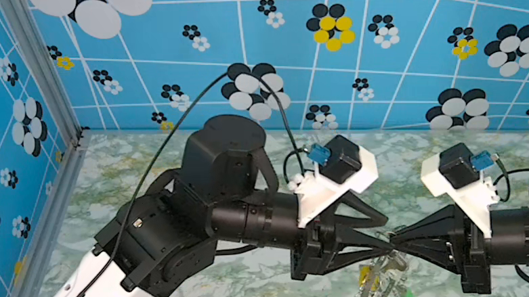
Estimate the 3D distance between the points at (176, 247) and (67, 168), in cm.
91.0
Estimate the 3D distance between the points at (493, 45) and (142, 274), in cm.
95.4
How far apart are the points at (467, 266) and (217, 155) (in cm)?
28.9
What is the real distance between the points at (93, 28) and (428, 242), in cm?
82.8
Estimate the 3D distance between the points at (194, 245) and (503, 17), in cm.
88.6
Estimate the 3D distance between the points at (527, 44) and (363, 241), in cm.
81.6
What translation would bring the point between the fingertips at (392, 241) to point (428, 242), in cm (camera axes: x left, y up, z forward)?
-3.9, -0.1, -0.5
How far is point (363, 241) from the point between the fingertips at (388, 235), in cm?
5.3
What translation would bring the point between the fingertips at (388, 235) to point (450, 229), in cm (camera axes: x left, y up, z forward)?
-5.6, 0.9, -2.8
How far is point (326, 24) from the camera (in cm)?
104.1
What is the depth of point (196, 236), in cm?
43.9
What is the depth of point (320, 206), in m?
0.464
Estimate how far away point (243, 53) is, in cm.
109.7
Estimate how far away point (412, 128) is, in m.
1.259
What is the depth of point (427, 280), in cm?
97.3
